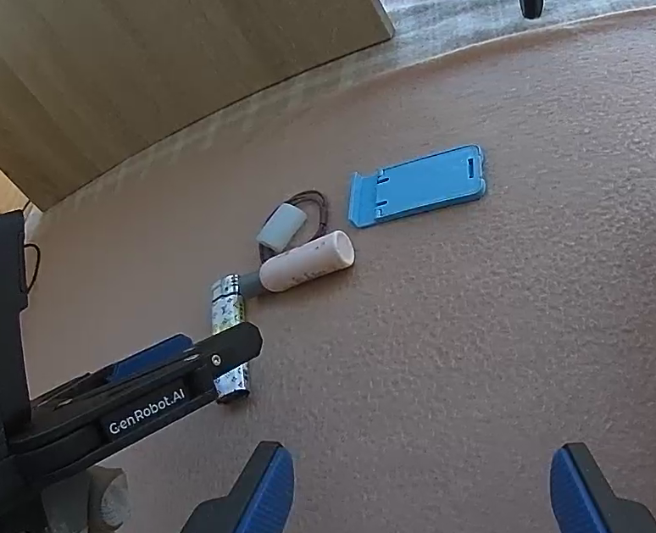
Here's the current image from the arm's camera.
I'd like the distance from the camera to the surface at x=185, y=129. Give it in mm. Approx. 499 mm.
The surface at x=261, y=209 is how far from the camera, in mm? Approx. 356 mm.
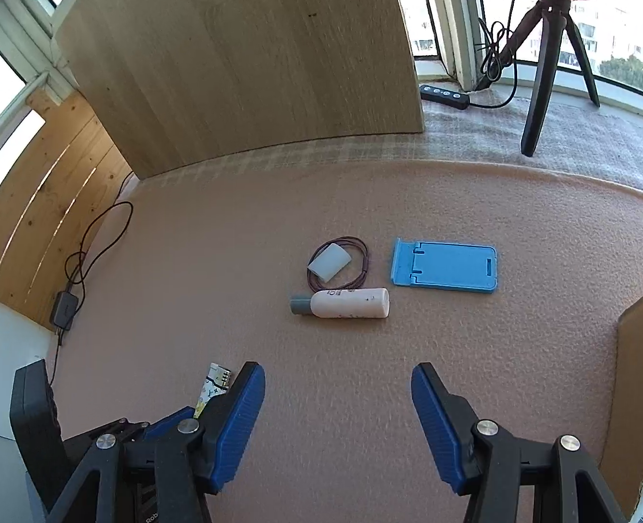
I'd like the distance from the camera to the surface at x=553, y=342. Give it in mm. Approx. 147 mm.
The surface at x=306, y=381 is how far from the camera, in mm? Approx. 200 mm.
